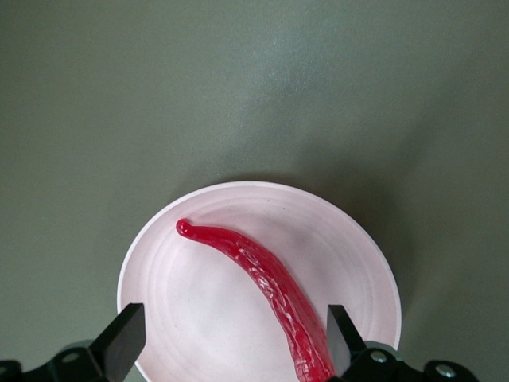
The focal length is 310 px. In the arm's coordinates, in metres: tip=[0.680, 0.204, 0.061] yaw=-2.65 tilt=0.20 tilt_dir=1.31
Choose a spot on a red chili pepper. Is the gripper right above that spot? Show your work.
Red chili pepper: pixel (262, 278)
Where the gripper would land: (251, 269)
Offset right in the image ≈ 0.008 m
Offset up in the image ≈ -0.006 m
Image right, in the arm's axes = (cos(yaw), sin(yaw)) = (cos(-2.65), sin(-2.65)) = (-0.882, -0.472)
Image up, in the arm's axes = (-sin(yaw), cos(yaw)) = (0.472, -0.882)
Move = offset right * image right + offset up * image up = 0.008 * (-0.882, -0.472) + (-0.006) * (0.472, -0.882) = (-0.010, 0.002) m
Goal = tip + move = (0.680, 0.204) + (-0.010, 0.002) = (0.670, 0.206) m
Distance to move = sqrt((-0.010)^2 + 0.002^2) = 0.010 m
Lined up (within 0.02 m)? 0.010 < 0.02, so yes
